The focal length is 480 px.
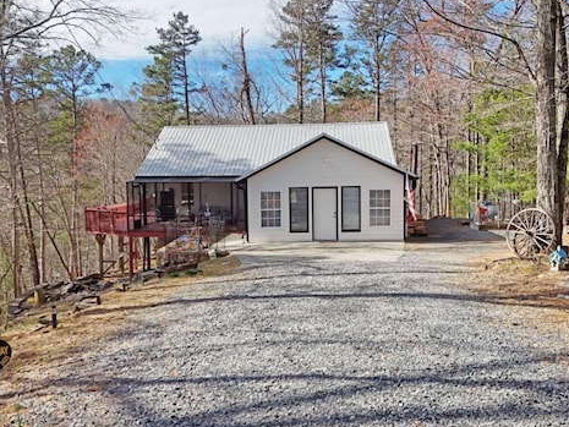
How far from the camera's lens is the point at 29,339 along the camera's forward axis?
648 centimetres

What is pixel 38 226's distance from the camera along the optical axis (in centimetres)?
2064

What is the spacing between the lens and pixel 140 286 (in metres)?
9.50

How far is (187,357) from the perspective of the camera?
534 cm

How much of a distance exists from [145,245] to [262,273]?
7053mm

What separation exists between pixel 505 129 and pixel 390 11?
827cm

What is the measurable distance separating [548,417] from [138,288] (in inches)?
294

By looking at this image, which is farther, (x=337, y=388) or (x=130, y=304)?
(x=130, y=304)

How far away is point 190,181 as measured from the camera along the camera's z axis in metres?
15.6

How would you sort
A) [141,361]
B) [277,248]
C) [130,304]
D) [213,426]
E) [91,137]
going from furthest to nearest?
[91,137]
[277,248]
[130,304]
[141,361]
[213,426]

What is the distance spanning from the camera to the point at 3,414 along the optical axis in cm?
421

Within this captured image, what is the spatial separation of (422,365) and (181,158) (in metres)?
13.2

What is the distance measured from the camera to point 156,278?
33.4ft

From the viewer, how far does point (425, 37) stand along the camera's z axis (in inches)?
691

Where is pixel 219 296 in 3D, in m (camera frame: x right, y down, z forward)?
(-1.09, 1.39, 8.02)

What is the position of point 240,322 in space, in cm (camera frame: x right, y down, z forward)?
(-61, 150, 657)

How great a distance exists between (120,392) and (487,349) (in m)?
3.87

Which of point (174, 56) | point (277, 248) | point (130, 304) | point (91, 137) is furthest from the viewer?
point (174, 56)

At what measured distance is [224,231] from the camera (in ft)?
52.6

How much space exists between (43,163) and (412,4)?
14951 millimetres

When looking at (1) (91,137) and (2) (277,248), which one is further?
(1) (91,137)

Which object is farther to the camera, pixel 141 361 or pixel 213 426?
pixel 141 361

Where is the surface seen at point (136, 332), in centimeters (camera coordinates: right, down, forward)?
(-199, 160, 643)
